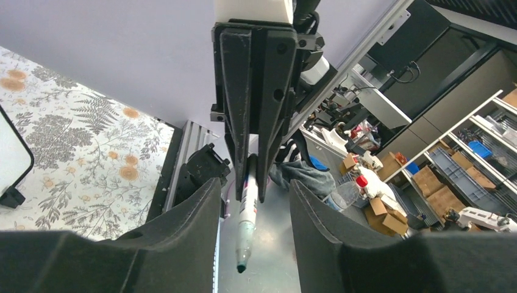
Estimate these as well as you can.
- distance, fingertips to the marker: 2.3 cm
